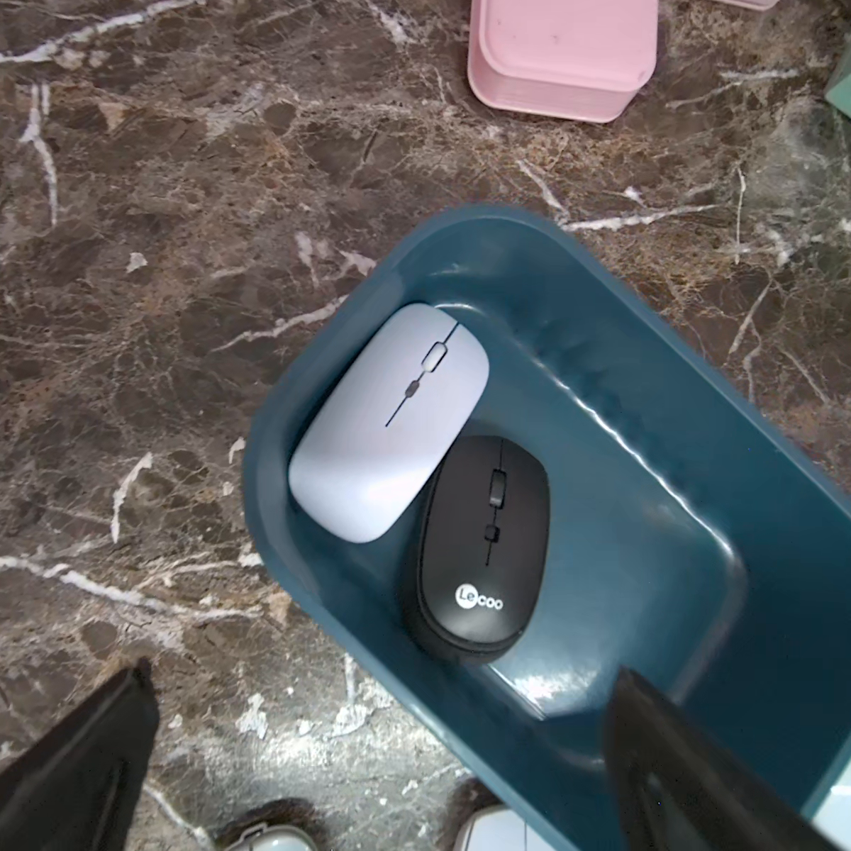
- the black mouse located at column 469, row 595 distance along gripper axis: 3.5 inches
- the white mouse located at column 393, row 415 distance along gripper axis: 5.1 inches
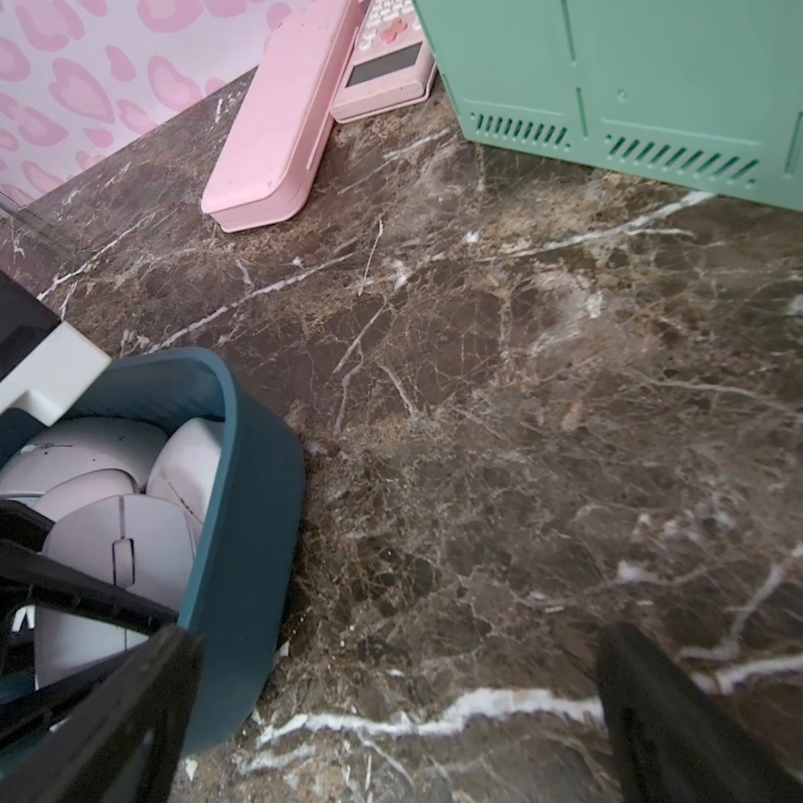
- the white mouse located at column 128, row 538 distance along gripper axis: 3.1 inches
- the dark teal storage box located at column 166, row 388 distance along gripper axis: 6.3 inches
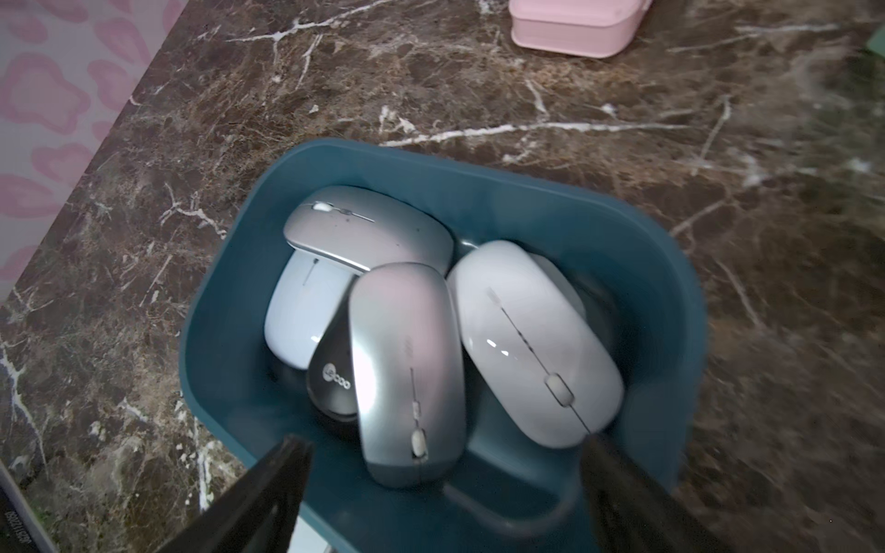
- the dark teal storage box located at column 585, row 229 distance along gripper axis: 3.1 inches
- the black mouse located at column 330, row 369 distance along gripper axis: 3.2 inches
